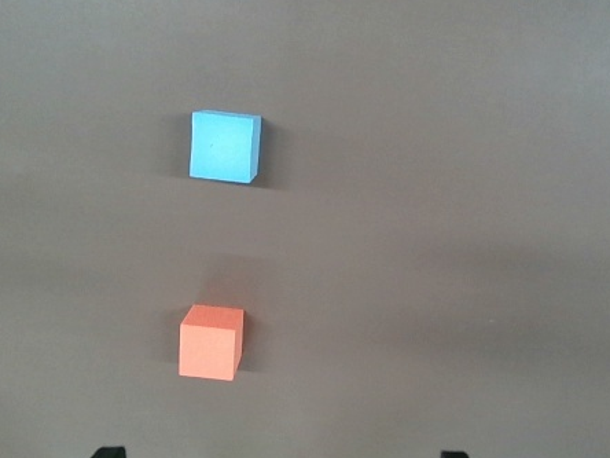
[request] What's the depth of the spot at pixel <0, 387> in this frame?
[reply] 666 millimeters.
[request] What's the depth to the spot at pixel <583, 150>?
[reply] 566 millimeters.
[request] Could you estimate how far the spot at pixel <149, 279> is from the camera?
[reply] 623 millimeters.
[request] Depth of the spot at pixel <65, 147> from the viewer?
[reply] 590 millimeters.
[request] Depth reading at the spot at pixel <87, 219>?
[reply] 608 millimeters.
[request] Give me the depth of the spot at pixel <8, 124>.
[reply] 586 millimeters.
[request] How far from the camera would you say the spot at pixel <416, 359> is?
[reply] 634 millimeters.
